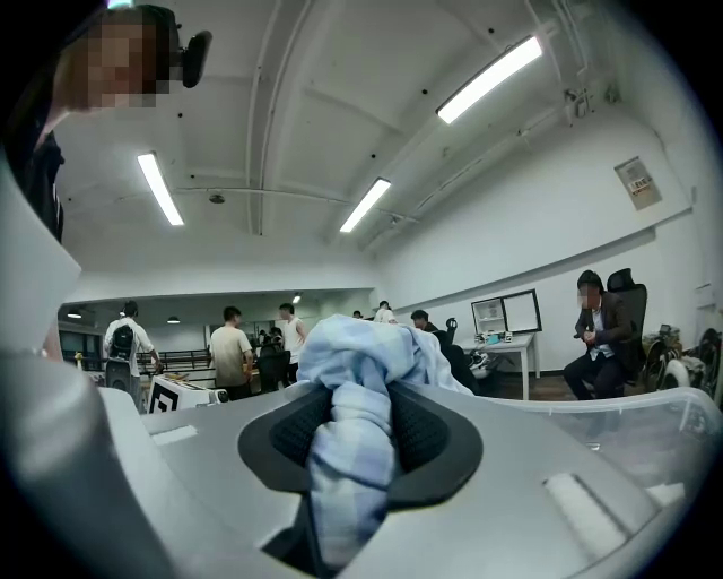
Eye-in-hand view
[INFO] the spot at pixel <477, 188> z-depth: 2.103 meters
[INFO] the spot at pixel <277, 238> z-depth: 3.286 meters
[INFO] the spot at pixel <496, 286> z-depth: 2.108 meters
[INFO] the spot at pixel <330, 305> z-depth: 5.212 meters
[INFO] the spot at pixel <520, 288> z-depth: 1.813 meters
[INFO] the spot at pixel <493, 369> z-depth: 1.235 meters
